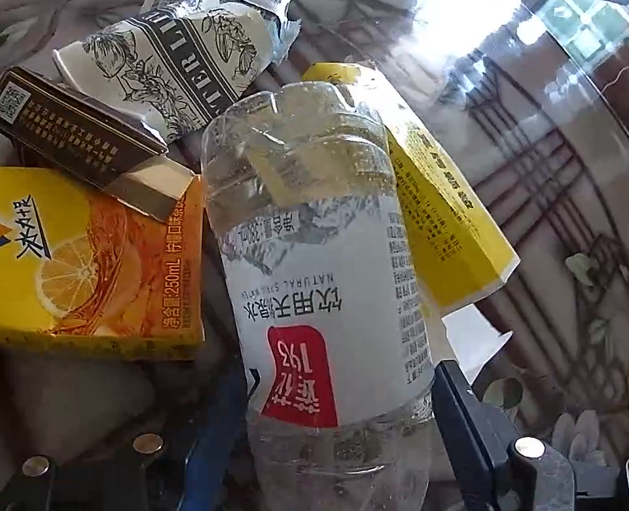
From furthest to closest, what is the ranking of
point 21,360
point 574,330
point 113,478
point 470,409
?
point 574,330 > point 21,360 > point 470,409 > point 113,478

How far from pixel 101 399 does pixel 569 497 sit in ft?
0.451

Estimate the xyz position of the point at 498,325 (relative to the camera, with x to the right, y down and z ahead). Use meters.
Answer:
(0.094, 0.036, 0.191)

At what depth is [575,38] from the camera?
2.432 ft

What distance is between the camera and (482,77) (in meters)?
0.278

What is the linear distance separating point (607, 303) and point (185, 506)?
29.8cm

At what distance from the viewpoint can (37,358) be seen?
4.51 inches

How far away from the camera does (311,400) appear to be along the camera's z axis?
0.097 meters

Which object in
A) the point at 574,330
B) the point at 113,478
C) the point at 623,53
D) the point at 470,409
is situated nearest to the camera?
the point at 113,478

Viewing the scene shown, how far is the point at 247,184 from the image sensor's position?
0.330ft

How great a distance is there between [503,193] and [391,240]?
0.165 meters

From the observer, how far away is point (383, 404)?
0.319ft

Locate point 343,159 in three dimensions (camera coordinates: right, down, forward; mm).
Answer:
(7, -24, 99)

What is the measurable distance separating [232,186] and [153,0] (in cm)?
16.3

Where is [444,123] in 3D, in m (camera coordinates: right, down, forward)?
(0.080, -0.083, 0.234)

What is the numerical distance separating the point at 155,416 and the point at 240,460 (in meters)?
0.034

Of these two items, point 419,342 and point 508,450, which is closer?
point 508,450

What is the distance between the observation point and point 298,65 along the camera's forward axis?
0.207 metres

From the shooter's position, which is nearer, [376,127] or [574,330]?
[376,127]

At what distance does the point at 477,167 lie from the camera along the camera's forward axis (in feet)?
0.753

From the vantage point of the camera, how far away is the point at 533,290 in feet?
0.691

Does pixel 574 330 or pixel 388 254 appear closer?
pixel 388 254
